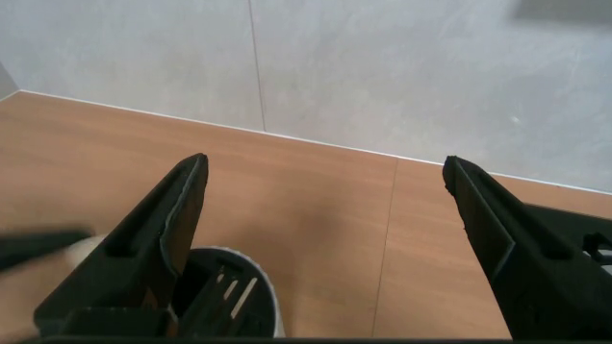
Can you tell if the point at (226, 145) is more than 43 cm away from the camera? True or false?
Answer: True.
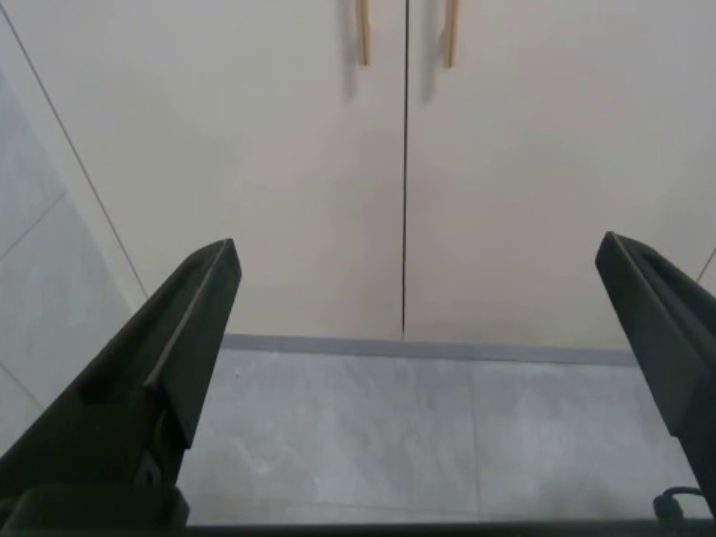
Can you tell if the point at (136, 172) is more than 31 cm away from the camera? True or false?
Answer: True.
